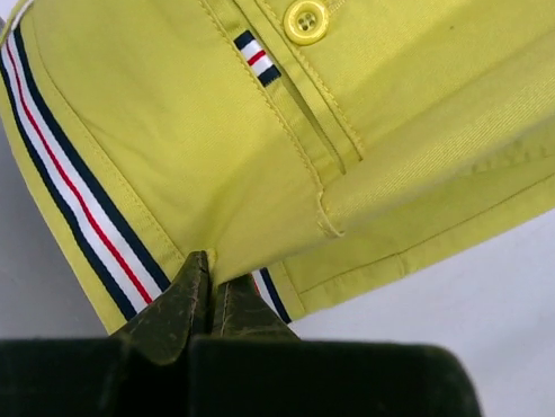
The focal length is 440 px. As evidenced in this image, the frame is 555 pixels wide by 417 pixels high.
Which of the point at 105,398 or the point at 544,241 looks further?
the point at 544,241

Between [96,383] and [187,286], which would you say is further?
[187,286]

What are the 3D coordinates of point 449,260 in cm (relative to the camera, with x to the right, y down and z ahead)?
(8.7, 2.7, 23.2)

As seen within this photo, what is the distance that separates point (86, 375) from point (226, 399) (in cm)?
1.1

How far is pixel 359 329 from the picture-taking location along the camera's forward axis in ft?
0.813

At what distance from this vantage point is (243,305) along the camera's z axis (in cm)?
9.8

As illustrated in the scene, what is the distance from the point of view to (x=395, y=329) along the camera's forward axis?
246 mm

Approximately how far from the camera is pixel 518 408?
0.253 metres

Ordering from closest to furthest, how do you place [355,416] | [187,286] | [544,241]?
[355,416]
[187,286]
[544,241]

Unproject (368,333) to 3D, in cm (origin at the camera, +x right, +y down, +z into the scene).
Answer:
(5.0, 6.9, 24.8)

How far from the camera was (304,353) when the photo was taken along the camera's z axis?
0.110 ft

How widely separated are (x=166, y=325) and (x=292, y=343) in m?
0.058

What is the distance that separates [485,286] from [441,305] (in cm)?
2.3

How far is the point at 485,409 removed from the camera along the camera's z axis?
254mm

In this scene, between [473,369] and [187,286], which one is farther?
[473,369]

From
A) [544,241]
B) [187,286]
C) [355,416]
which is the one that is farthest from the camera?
[544,241]

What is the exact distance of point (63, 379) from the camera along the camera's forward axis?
0.031 meters

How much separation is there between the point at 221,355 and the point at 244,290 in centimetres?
7.6

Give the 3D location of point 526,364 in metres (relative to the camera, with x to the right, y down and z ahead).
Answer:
(0.132, 0.083, 0.245)

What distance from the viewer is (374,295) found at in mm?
241

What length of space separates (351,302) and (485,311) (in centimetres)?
6.8

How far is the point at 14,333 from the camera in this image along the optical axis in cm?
17.3

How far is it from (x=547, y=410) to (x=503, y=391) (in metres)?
0.026
